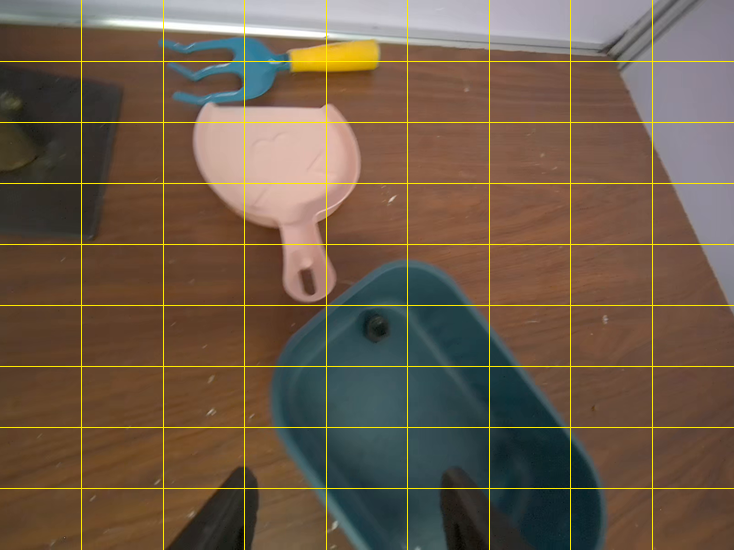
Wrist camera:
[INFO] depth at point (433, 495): 25.3 cm
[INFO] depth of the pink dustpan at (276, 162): 30.3 cm
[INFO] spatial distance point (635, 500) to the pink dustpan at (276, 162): 48.0 cm
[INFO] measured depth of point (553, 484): 26.2 cm
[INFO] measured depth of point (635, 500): 31.8 cm
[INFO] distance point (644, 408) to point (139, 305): 51.9 cm
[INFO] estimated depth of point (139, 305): 23.0 cm
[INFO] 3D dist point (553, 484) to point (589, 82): 55.1 cm
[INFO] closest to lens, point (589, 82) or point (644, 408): point (644, 408)
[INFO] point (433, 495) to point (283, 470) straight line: 12.8 cm
